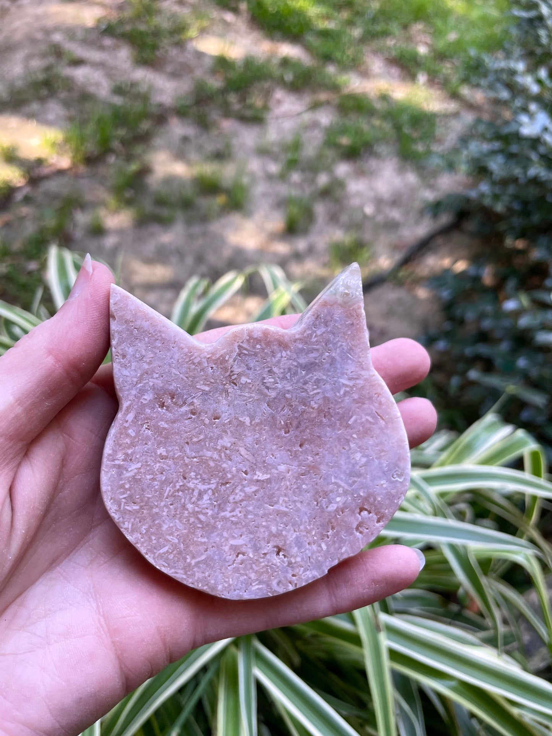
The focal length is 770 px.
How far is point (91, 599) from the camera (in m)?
0.341
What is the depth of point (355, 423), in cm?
35.7
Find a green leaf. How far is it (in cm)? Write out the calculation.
Pixel: (450, 533)
Endpoints: (387, 524), (536, 547)
Size in the image = sqrt((536 - 387)^2 + (547 - 524)^2) = 151 px
Actual size: about 8.0 cm
Depth = focal length * actual size / size in the image = 770 * 8.0 / 151 = 40.8 cm
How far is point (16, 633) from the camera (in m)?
0.331
